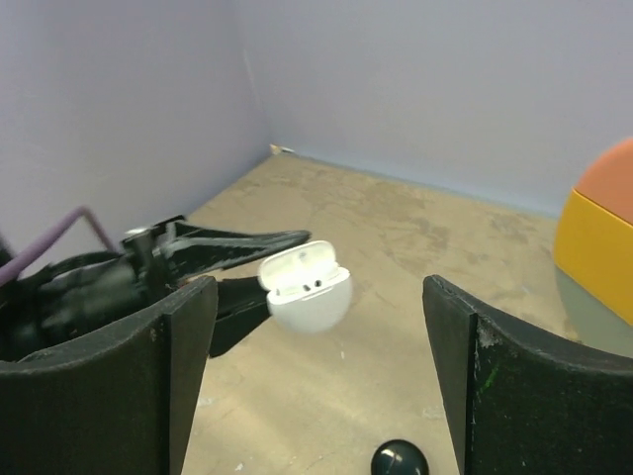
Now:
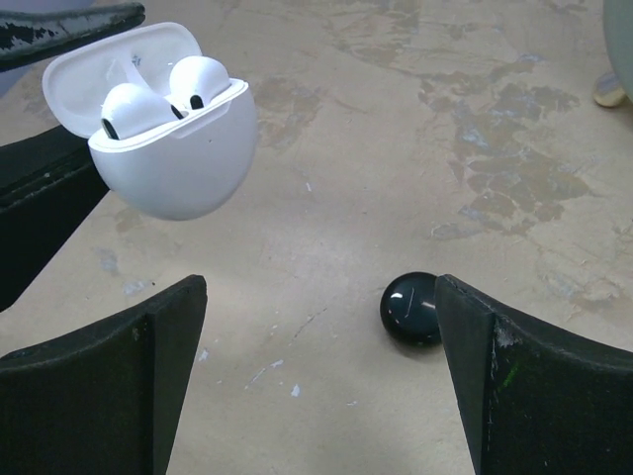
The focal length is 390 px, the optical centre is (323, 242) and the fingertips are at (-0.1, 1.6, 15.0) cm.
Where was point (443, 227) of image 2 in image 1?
[433, 409]
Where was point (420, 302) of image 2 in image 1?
[400, 463]
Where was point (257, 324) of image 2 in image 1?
[282, 452]
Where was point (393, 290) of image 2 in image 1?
[384, 448]
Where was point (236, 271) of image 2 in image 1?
[276, 407]
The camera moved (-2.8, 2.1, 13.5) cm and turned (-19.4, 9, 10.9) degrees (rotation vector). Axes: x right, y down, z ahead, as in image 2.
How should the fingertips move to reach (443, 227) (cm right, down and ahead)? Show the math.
Match in image 1: (433, 409)
Lens distortion: small
Corrected for the turn = (433, 409) rotated by (19.4, -9, -10.9) degrees = (378, 250)
Shift in x = 378 - 443 = -65 px
Pixels from centre = 378 - 323 = 55 px
Depth = (focal length * move right - pixels from centre * move ahead) / shift = (390 * (-2.8) - 55 * 13.5) / (-65) = (-1092 - 742.5) / (-65) = -1834.5 / (-65) = 28.2 cm
Right of the camera = (x - centre x) * depth / focal length = (443 - 323) * 28.2 / 390 = 8.7 cm
Down from the camera = (y - centre y) * depth / focal length = (227 - 242) * 28.2 / 390 = -1.1 cm
Offset = (right, down, depth) - fingertips = (8.7, -1.1, 28.2) - (-0.1, 1.6, 15.0) = (8.8, -2.7, 13.2) cm
Between the fingers? no
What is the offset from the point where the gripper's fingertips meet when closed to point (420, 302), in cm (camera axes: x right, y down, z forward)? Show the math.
Match in image 1: (400, 463)
Lens distortion: small
Corrected for the turn = (400, 463) rotated by (19.4, -9, -10.9) degrees = (356, 299)
Shift in x = 356 - 420 = -64 px
Pixels from centre = 356 - 323 = 33 px
Depth = (focal length * move right - pixels from centre * move ahead) / shift = (390 * (-2.8) - 33 * 13.5) / (-64) = (-1092 - 445.5) / (-64) = -1537.5 / (-64) = 24.0 cm
Right of the camera = (x - centre x) * depth / focal length = (420 - 323) * 24.0 / 390 = 6.0 cm
Down from the camera = (y - centre y) * depth / focal length = (302 - 242) * 24.0 / 390 = 3.7 cm
Offset = (right, down, depth) - fingertips = (6.0, 3.7, 24.0) - (-0.1, 1.6, 15.0) = (6.1, 2.1, 9.0) cm
Between the fingers? no
